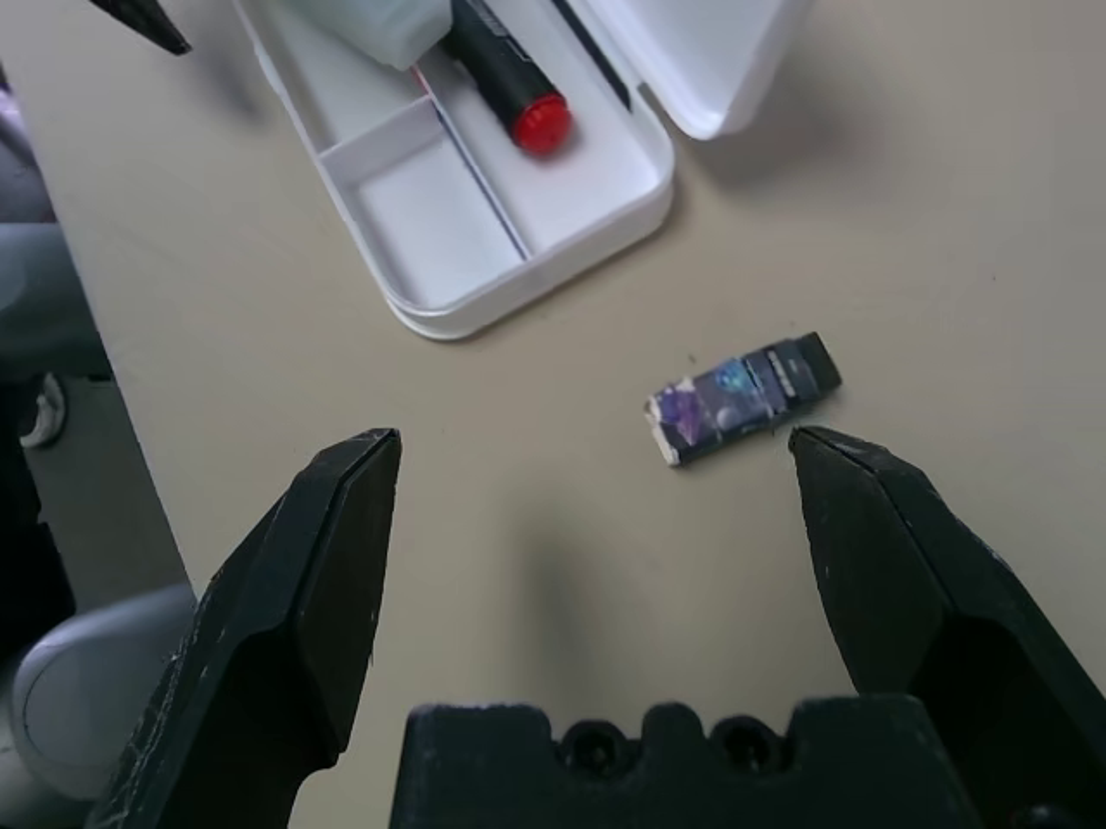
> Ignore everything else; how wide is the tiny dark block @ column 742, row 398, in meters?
0.018
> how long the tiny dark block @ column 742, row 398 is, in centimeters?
4.5
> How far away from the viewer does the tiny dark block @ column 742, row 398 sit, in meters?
0.159
